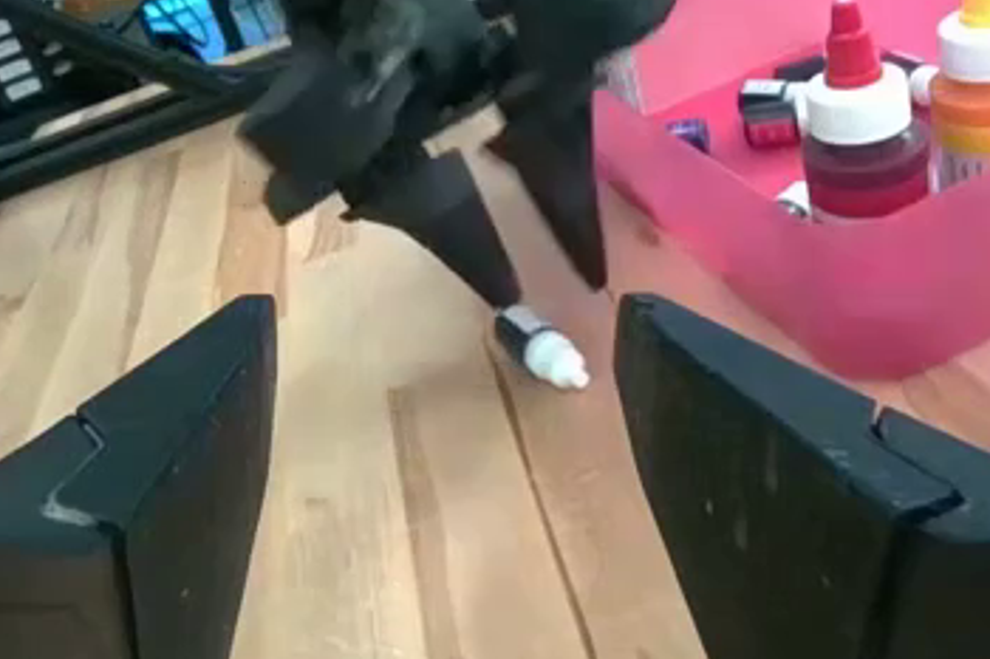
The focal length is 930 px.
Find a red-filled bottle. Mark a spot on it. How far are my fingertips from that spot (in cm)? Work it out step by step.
Where the fingertips would meet: at (469, 352), depth ≈ 10.9 cm
Red-filled bottle: at (864, 134), depth ≈ 27.3 cm
Ahead = object depth - fingertip depth = 27.3 - 10.9 = 16.4 cm
Right of the fingertips ≈ 13.3 cm
Down from the fingertips ≈ -3.7 cm
Distance = sqrt(ahead^2 + right^2 + down^2) = sqrt(16.4^2 + 13.3^2 + (-3.7)^2) = 21.4 cm
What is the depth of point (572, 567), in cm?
27.4
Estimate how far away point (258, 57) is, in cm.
79.9
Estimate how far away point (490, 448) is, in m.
0.328
